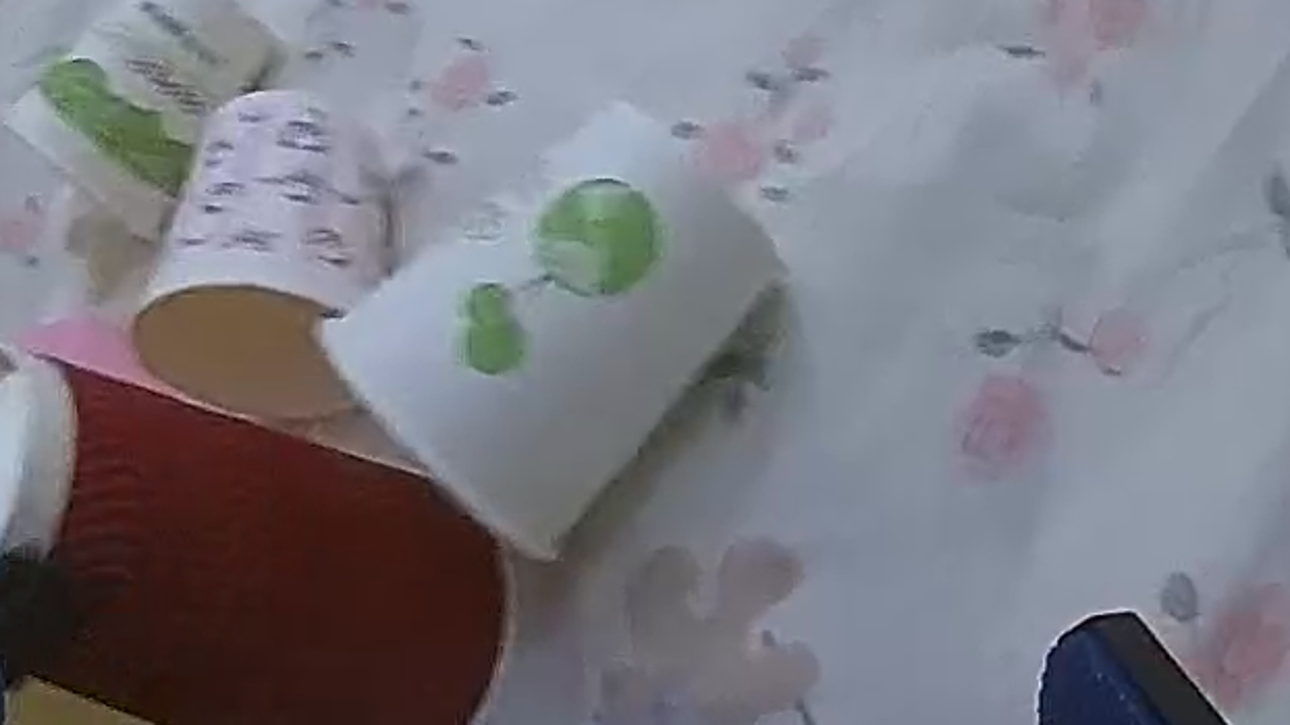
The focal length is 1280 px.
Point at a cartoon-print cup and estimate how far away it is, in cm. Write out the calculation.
Location: (543, 341)
Edges: (421, 461), (706, 176)
Size in the image = sqrt((706 - 421)^2 + (461 - 176)^2) = 403 px
Physical size ≈ 7.9 cm
Distance from the camera = focal length * physical size / size in the image = 1280 * 7.9 / 403 = 25.1 cm
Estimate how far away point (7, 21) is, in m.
0.575
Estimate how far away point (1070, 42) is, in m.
0.254
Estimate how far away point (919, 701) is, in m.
0.223
